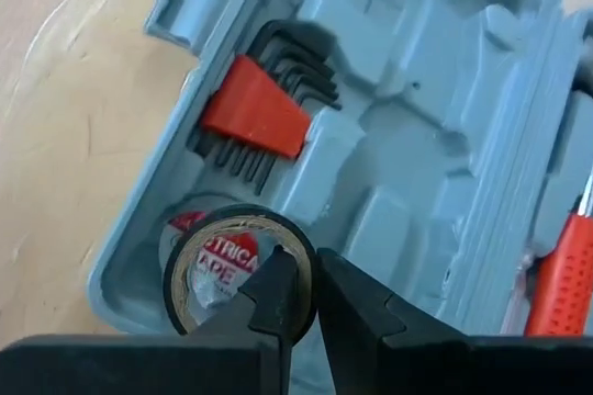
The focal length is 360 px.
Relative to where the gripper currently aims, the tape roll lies 1.9 cm left and 1.5 cm up.
